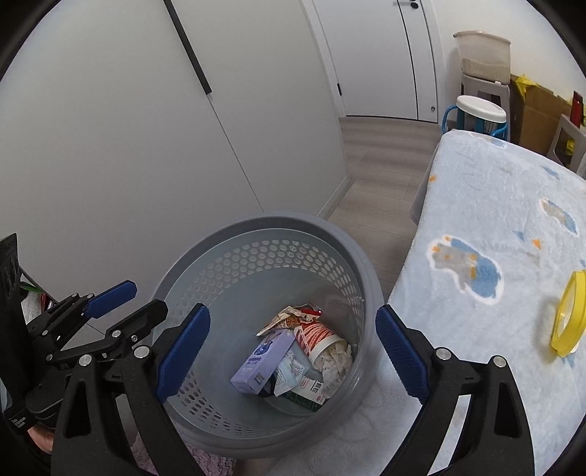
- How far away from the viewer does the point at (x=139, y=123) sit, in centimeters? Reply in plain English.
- From the lens, the point at (x=139, y=123) is about 29.4 centimeters away.
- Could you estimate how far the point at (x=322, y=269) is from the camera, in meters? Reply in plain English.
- From where the picture was taken, the point at (x=322, y=269) is about 0.284 meters away.
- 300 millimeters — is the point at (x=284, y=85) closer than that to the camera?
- No.
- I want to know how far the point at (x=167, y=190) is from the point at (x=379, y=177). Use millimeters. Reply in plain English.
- The segment joining the point at (x=167, y=190) and the point at (x=379, y=177) has a length of 954 millimeters.
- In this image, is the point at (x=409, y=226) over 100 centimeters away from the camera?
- No.
